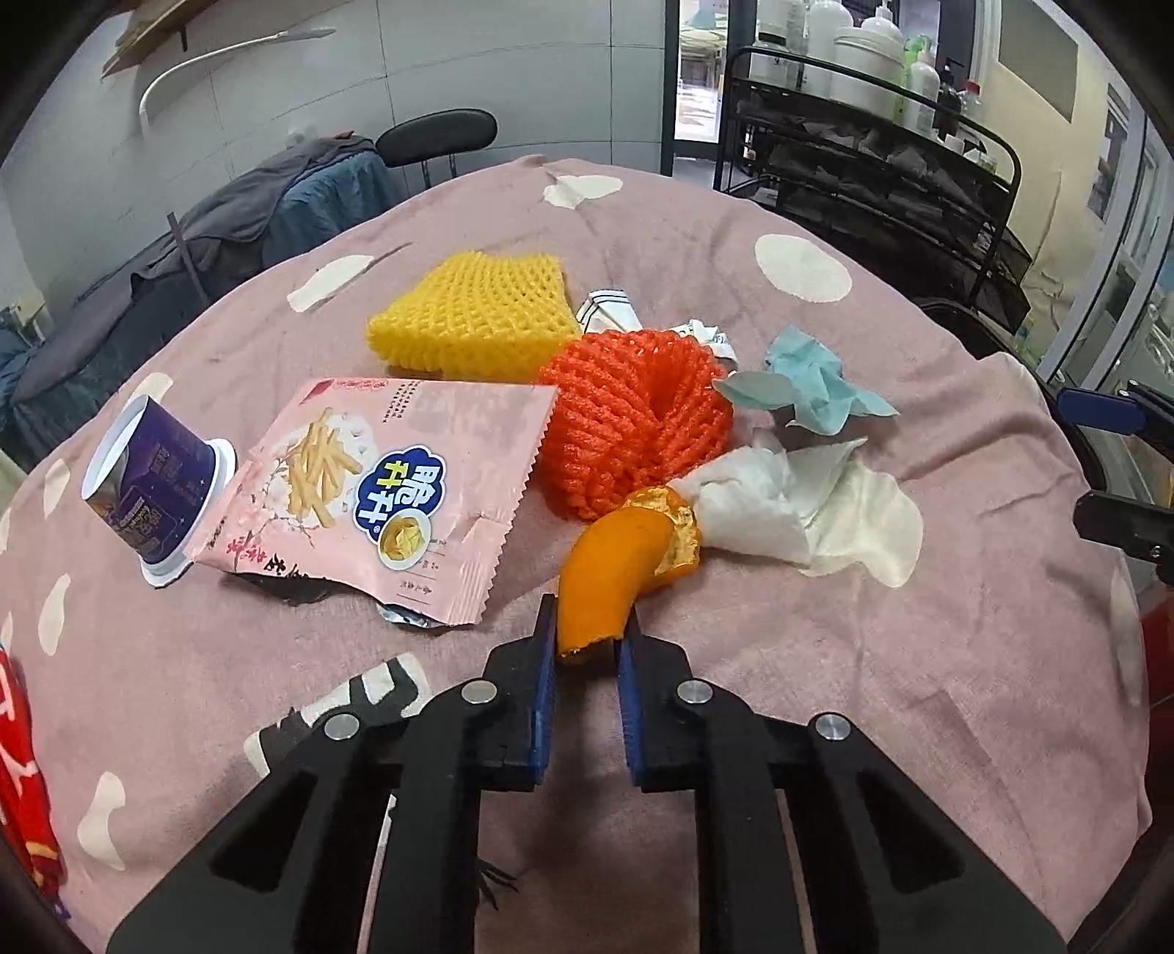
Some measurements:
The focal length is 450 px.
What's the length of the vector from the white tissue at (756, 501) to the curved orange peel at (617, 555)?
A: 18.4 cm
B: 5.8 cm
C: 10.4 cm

B

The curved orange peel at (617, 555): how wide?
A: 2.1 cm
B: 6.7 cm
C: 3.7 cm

A

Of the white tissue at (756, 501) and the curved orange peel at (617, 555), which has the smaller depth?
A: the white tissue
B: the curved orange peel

B

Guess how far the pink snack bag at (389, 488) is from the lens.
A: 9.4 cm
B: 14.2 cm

B

